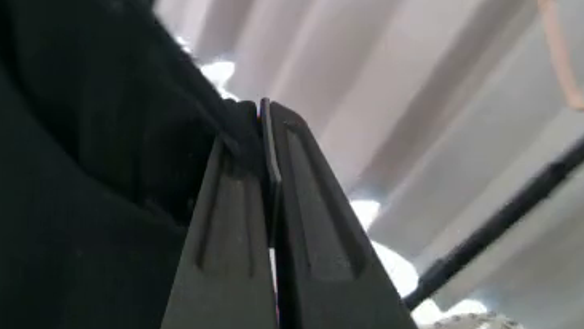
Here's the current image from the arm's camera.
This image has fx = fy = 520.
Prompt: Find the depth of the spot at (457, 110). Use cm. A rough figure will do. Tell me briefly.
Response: The camera sees the spot at (457, 110) at a depth of 112 centimetres.

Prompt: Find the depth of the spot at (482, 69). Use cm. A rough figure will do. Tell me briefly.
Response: The camera sees the spot at (482, 69) at a depth of 106 centimetres.

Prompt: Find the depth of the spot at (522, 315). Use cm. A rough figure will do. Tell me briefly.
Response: The camera sees the spot at (522, 315) at a depth of 121 centimetres.

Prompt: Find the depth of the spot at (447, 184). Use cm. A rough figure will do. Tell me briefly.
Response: The camera sees the spot at (447, 184) at a depth of 119 centimetres.

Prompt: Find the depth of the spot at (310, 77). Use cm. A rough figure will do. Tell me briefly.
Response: The camera sees the spot at (310, 77) at a depth of 131 centimetres.

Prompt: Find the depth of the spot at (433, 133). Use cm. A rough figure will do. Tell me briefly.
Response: The camera sees the spot at (433, 133) at a depth of 117 centimetres.

